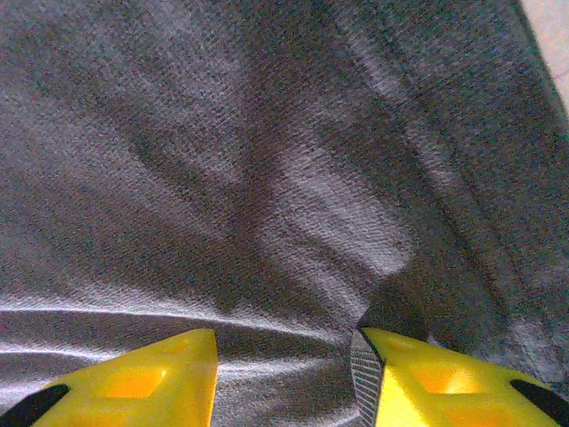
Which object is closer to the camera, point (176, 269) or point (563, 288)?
point (563, 288)

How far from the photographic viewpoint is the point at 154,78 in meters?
0.071

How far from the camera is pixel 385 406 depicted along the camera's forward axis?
0.223ft

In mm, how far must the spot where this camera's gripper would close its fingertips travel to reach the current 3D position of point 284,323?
6

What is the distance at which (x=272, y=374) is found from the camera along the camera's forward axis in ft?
0.346

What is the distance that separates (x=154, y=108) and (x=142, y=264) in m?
0.043

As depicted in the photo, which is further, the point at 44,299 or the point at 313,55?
the point at 44,299

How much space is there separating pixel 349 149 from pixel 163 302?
2.61 inches

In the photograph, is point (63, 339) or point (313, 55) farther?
point (63, 339)

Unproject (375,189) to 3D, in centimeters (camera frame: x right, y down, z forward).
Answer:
(2.0, -0.5, 7.3)

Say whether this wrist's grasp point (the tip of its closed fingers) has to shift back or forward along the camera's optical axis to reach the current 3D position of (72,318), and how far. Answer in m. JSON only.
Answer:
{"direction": "forward", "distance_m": 0.019}

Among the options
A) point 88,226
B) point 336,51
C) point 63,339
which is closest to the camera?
point 336,51

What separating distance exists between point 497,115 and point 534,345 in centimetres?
5.6

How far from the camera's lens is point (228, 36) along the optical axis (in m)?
0.065

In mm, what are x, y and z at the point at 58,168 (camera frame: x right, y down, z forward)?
(-55, -11, 86)

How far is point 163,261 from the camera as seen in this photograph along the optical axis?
9.3cm

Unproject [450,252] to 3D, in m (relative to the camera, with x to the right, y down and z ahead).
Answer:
(0.037, 0.008, 0.076)

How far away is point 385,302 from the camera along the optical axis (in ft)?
0.280

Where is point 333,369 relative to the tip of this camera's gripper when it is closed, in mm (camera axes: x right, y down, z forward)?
(14, 9, 7)

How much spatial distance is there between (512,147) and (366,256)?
0.118 ft

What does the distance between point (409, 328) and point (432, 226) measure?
0.097ft

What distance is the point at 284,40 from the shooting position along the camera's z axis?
64 mm

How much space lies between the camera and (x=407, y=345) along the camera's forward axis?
77 millimetres

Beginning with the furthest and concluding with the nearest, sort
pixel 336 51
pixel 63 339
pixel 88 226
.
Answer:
1. pixel 63 339
2. pixel 88 226
3. pixel 336 51

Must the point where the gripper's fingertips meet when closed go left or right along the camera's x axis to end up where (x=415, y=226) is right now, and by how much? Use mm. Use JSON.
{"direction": "right", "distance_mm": 28}

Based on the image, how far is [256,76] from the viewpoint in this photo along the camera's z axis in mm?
67
